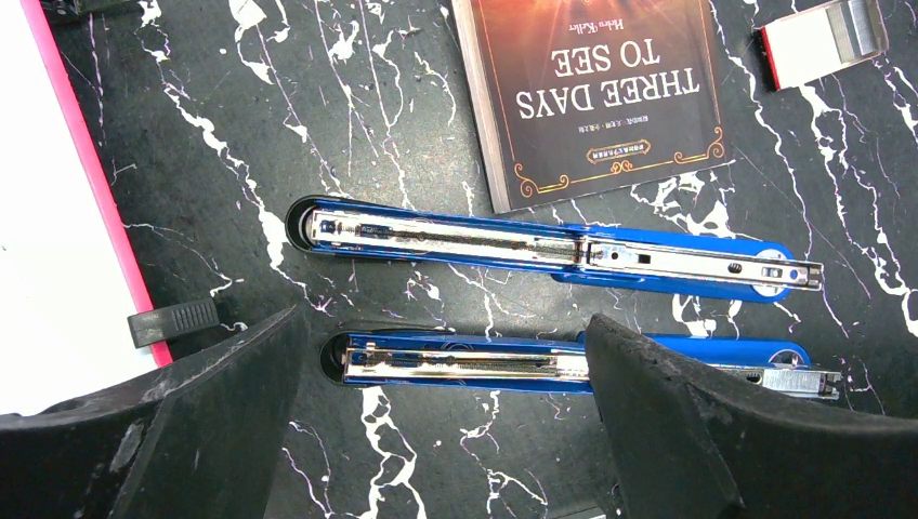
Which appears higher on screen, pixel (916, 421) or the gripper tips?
The gripper tips.
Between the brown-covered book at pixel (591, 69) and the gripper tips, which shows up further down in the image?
The gripper tips.
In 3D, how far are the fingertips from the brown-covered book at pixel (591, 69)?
6.7 in.
